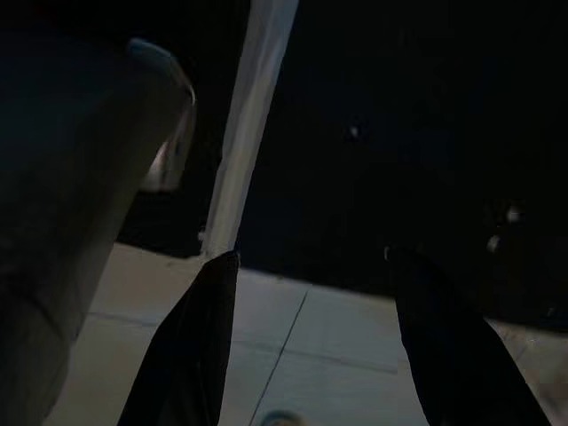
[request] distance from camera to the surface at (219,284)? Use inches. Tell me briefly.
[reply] From the viewpoint of this photo, the surface at (219,284) is 3.4 in away.
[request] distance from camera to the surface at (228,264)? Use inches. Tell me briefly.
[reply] From the viewpoint of this photo, the surface at (228,264) is 3.8 in away.
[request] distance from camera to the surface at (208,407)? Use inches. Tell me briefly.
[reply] From the viewpoint of this photo, the surface at (208,407) is 2.9 in away.
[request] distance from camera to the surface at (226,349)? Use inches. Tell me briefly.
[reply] From the viewpoint of this photo, the surface at (226,349) is 3.5 in away.
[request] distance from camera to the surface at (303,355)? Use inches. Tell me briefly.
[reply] From the viewpoint of this photo, the surface at (303,355) is 33.0 in away.
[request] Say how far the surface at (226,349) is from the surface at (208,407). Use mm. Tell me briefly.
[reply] A string stretched from the surface at (226,349) to the surface at (208,407) would measure 17 mm.
